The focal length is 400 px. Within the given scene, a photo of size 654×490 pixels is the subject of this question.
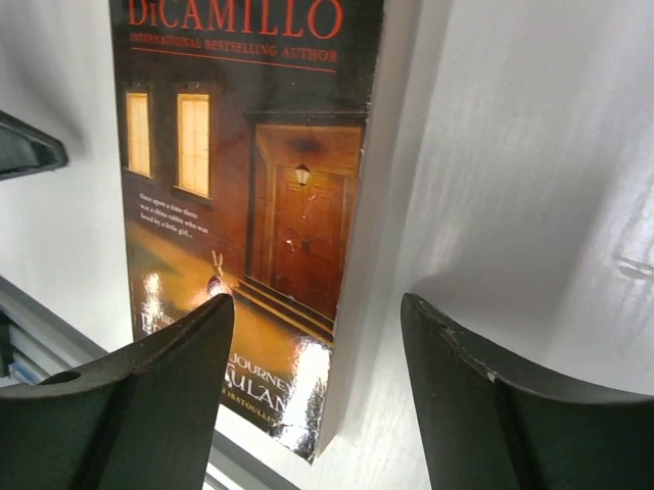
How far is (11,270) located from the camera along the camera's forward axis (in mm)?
323

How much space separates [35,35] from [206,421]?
0.23 metres

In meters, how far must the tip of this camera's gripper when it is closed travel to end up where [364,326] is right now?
0.03

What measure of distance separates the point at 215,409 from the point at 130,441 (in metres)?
0.06

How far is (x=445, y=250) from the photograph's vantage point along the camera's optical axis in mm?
139

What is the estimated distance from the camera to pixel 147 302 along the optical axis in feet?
0.69

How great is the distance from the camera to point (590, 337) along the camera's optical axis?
12.4 centimetres

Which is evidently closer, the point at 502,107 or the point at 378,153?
the point at 502,107

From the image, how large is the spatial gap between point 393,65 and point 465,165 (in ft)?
0.13

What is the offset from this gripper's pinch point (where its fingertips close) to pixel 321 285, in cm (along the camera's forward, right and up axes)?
(-0.2, 0.2, 0.7)

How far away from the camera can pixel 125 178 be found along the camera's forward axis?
190mm

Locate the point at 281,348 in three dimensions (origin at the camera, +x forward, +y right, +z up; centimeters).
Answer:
(16.7, -1.9, -4.2)

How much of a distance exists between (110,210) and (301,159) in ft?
0.49

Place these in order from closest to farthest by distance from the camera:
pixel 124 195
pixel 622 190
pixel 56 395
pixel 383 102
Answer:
pixel 56 395 < pixel 622 190 < pixel 383 102 < pixel 124 195

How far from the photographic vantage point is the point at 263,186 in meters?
0.15

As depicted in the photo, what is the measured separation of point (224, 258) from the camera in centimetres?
17.0

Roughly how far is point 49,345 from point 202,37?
296 mm

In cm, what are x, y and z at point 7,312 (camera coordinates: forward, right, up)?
(34.1, -27.5, -5.6)

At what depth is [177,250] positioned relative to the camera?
0.605 feet

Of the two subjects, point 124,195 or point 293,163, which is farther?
point 124,195

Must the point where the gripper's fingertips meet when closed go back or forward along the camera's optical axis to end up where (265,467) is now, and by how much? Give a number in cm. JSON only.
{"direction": "forward", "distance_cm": 7.8}

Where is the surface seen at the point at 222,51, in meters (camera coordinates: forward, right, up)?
(0.141, -0.037, 0.070)

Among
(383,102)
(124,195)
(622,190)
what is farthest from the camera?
(124,195)

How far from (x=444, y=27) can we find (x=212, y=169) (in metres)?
0.10

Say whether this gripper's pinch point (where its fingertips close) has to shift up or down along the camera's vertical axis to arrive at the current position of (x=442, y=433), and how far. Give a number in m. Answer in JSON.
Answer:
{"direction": "down", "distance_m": 0.026}

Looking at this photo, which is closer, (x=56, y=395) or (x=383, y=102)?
(x=56, y=395)

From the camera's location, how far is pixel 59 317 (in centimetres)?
30.4
